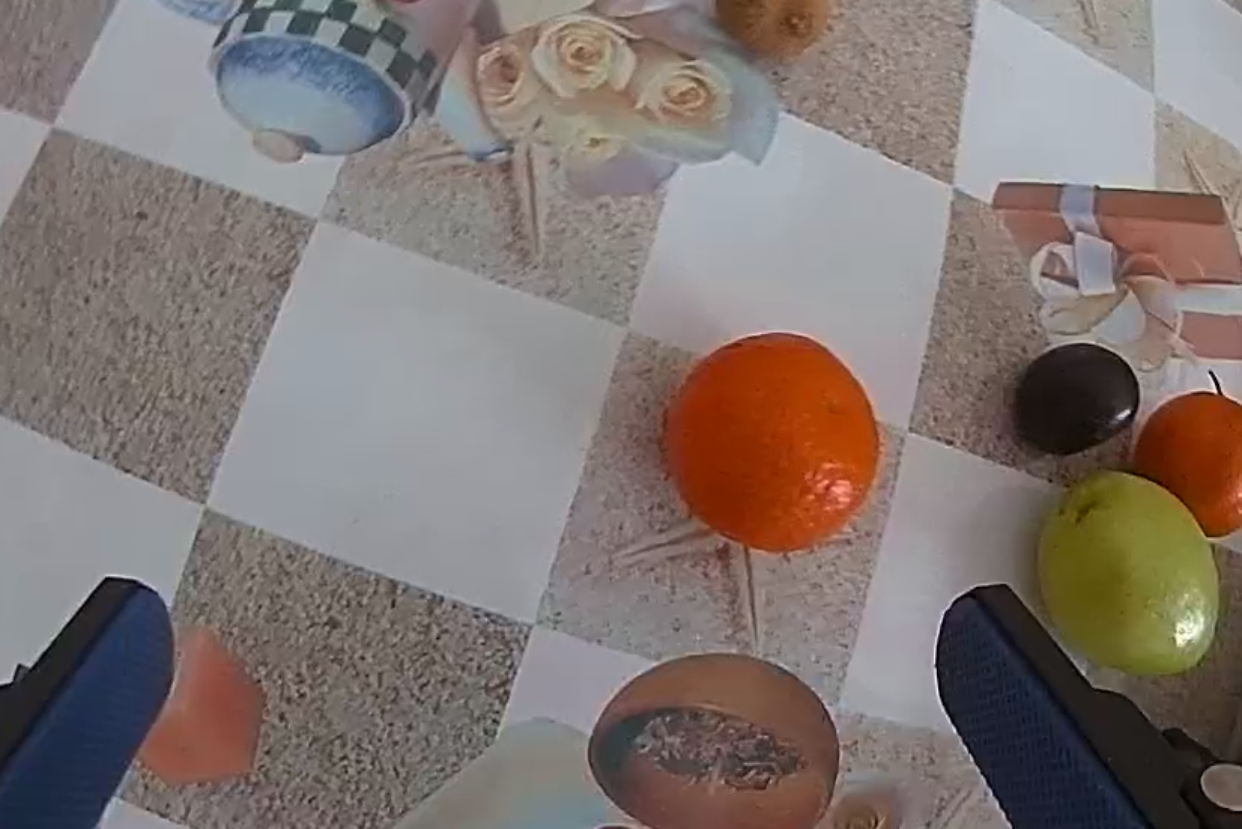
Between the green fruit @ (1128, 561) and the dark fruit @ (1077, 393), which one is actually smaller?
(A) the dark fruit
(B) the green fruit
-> (A)
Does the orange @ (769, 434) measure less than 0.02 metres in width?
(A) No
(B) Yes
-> (A)
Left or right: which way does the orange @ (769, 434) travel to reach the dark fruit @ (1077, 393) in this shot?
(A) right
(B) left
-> (A)
